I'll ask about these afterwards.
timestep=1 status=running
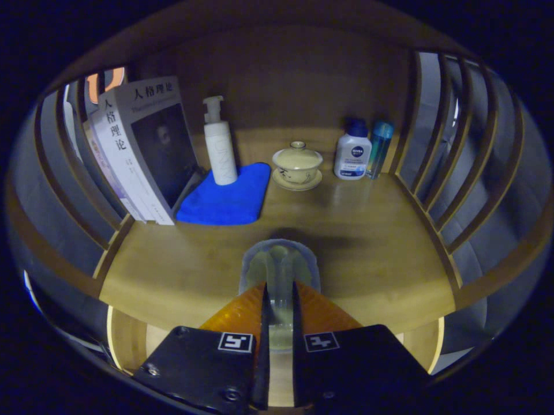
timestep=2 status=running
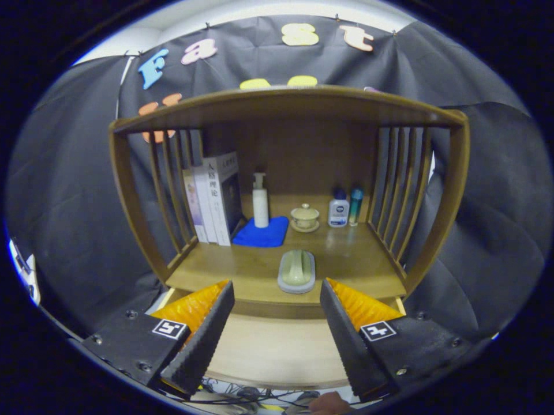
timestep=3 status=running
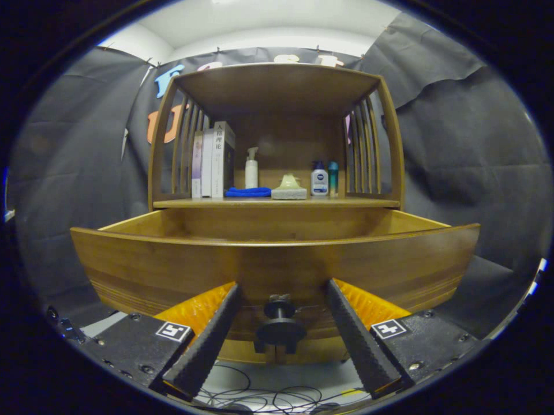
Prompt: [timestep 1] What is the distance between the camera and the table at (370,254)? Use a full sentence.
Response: The table at (370,254) has a depth from the camera of 21 cm.

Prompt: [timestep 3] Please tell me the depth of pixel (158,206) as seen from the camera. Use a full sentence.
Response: The estimated depth of pixel (158,206) from the camera is 34 cm.

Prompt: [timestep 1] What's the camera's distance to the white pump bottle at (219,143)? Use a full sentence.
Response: The white pump bottle at (219,143) is at a depth of 28 cm.

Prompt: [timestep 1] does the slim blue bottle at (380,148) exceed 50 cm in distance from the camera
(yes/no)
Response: No.

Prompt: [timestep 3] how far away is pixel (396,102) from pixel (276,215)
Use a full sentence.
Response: The estimated distance from pixel (396,102) to pixel (276,215) is 109 cm.

